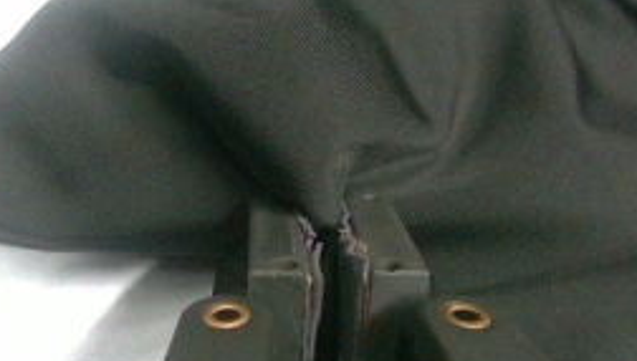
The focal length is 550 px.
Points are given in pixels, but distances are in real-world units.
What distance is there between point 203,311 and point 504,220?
0.073 metres

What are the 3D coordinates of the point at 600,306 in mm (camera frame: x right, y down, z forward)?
(63, 29, 129)

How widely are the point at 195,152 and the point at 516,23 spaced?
78mm

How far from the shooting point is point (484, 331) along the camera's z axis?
0.231 ft

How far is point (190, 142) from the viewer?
9.9cm

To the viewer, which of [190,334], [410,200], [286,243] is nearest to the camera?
[190,334]

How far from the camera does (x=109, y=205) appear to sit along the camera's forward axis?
9.4cm

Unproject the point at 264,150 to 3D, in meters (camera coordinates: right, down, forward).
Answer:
(-0.010, -0.005, 0.095)

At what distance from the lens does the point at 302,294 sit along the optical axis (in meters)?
0.078

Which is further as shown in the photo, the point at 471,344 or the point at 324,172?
the point at 324,172

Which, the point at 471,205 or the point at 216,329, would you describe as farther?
the point at 471,205

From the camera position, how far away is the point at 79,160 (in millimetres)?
93

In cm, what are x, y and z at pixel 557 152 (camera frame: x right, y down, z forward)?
(5.2, -0.6, 12.7)

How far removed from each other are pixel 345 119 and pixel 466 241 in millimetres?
41

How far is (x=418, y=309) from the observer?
7.6 cm

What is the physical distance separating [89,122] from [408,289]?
0.200 ft

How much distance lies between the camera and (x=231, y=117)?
0.094 m

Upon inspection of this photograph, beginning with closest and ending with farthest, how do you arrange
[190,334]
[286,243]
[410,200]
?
[190,334]
[286,243]
[410,200]

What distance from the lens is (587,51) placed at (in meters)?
0.139

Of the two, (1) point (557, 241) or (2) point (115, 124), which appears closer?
(2) point (115, 124)

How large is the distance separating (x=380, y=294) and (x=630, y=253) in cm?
8.5

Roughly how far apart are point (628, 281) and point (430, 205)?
0.056m

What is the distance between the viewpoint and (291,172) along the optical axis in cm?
9.6
